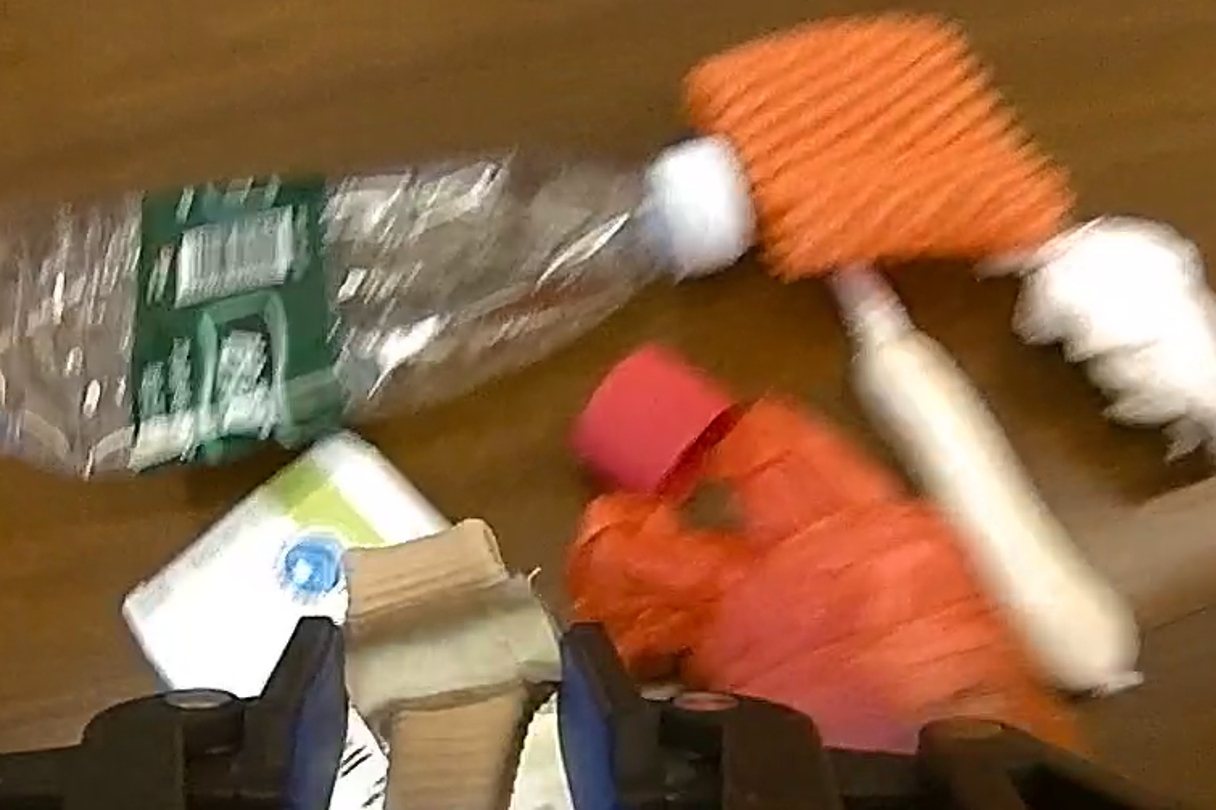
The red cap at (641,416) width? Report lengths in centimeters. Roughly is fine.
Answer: 3
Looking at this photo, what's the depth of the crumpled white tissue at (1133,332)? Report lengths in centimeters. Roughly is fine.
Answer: 28
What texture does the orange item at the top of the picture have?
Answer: It has a ridged texture of slanted parallel lines.
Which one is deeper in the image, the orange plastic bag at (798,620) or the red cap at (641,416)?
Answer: red cap
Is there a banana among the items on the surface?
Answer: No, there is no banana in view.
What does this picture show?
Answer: A blurry view of a dark gripper above a brown surface scattered with a clear plastic bottle, orange and red items, white objects and a piece of brown cardboard-like material.
